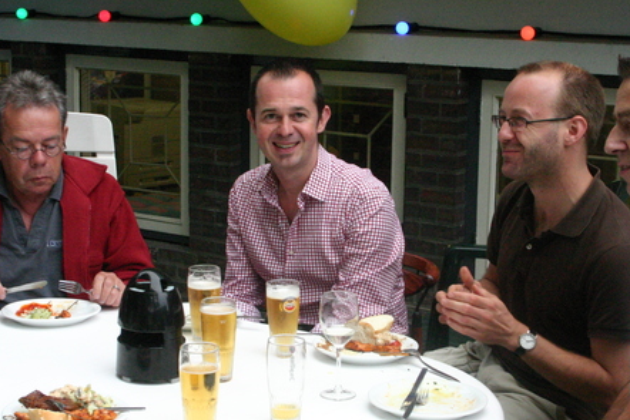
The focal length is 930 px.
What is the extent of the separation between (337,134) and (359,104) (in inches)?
9.0

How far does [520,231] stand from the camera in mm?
2575

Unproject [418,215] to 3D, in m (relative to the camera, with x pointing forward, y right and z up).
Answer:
(4.52, 0.50, -0.03)

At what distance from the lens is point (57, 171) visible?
9.61 feet

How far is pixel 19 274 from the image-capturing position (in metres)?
2.91

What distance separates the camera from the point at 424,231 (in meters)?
4.50

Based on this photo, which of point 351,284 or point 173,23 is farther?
point 173,23

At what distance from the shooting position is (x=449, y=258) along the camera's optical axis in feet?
10.2

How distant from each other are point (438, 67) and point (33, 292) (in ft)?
7.36

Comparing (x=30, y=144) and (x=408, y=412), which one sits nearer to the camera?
(x=408, y=412)

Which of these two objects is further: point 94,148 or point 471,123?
point 471,123

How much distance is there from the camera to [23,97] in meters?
2.87

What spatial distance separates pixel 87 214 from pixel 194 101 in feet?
7.64

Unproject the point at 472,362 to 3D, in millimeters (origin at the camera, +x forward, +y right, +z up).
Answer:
(2799, 477, -462)

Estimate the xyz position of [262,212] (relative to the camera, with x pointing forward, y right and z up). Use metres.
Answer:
(3.05, -0.17, -0.01)

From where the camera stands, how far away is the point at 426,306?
4677 mm

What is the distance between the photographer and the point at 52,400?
72.6 inches

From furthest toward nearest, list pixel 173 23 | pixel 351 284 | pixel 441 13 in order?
pixel 173 23 > pixel 441 13 > pixel 351 284

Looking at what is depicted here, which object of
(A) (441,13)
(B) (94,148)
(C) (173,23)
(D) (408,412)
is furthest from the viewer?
(C) (173,23)

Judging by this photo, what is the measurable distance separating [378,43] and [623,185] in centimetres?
153

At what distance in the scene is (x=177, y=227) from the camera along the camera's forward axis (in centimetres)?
560

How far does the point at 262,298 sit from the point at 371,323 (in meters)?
0.92

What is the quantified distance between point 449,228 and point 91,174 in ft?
6.35
